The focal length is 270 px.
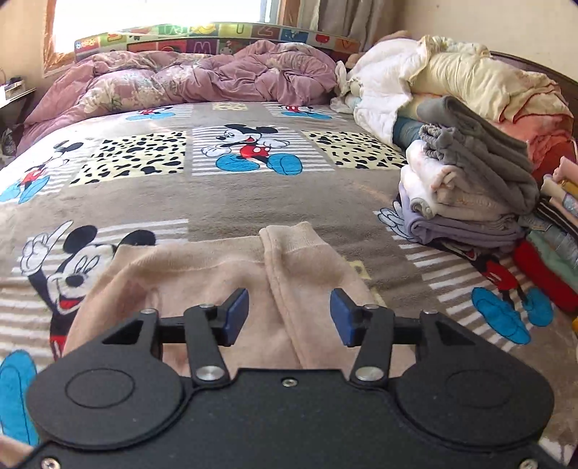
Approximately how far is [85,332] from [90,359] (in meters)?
0.201

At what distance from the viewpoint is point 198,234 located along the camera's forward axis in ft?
1.161

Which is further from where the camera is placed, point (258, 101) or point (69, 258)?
point (258, 101)

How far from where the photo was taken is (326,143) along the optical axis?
0.720 metres

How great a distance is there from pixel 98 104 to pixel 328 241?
115.5 cm

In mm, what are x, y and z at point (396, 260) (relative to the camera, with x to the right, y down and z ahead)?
(153, 41, 366)

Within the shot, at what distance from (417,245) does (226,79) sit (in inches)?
44.12

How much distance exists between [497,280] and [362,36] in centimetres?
165.0

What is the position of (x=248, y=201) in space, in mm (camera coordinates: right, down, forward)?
(-68, -51, 435)

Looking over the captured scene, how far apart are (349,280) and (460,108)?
12.46 inches

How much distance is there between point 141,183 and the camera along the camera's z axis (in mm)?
449

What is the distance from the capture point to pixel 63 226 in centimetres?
32.4

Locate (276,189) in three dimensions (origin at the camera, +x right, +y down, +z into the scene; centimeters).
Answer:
(-2.5, -7.6, 47.6)

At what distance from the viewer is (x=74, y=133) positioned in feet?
2.232

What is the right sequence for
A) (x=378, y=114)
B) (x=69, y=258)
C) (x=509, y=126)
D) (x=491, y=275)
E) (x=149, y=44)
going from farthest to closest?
(x=149, y=44) > (x=378, y=114) > (x=509, y=126) > (x=491, y=275) > (x=69, y=258)

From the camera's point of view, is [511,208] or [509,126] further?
[509,126]

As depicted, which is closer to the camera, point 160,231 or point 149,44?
point 160,231

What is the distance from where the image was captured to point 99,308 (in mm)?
210

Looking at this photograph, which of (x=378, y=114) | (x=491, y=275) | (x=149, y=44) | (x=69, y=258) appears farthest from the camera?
(x=149, y=44)

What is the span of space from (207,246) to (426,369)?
0.986ft

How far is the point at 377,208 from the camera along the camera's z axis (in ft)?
1.551

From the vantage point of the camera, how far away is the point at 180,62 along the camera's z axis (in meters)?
1.078

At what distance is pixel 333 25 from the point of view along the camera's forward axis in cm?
126.1
